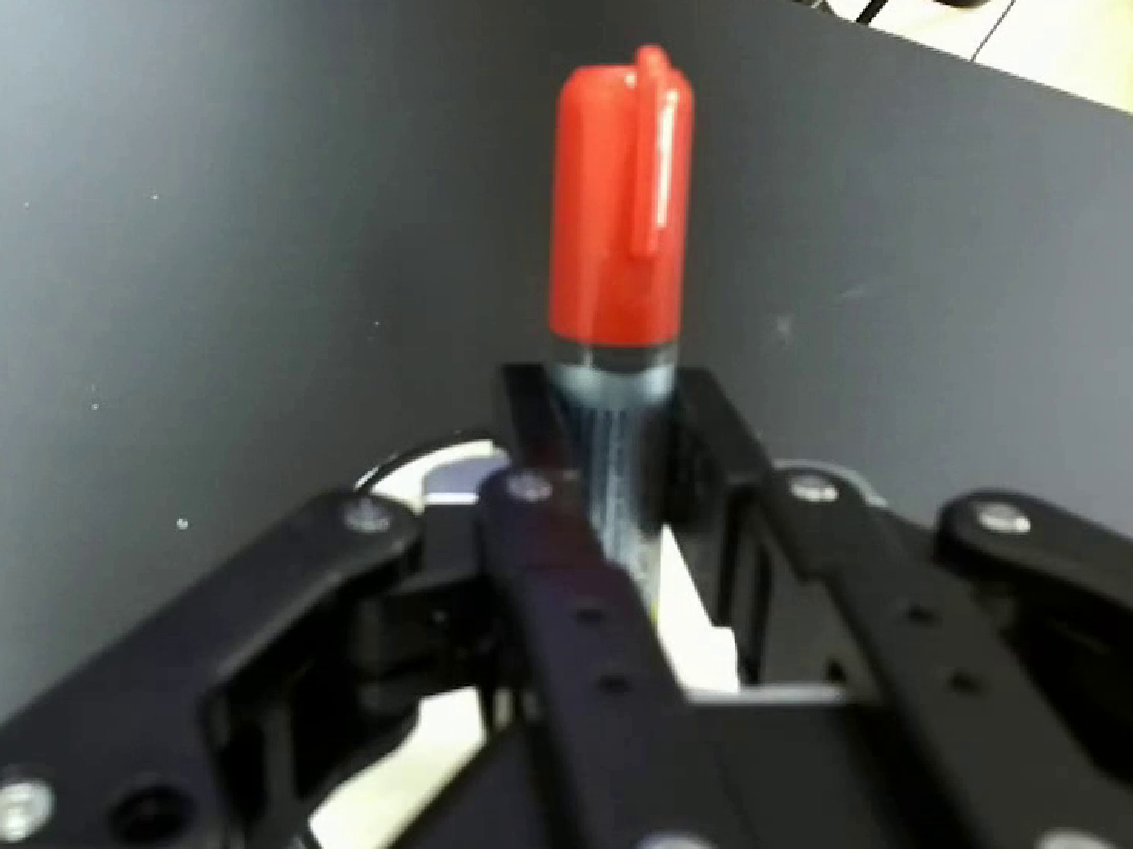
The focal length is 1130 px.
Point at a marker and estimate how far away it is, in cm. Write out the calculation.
Pixel: (625, 104)
Endpoints: (550, 323), (678, 331)
Size in the image = √((678 − 550)² + (331 − 323)²) = 128 px
Physical size ≈ 1.8 cm
Distance = focal length × physical size / size in the image = 1130 × 1.8 / 128 = 15.9 cm
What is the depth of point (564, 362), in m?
0.160
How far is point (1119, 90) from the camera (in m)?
1.662
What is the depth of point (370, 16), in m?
0.336
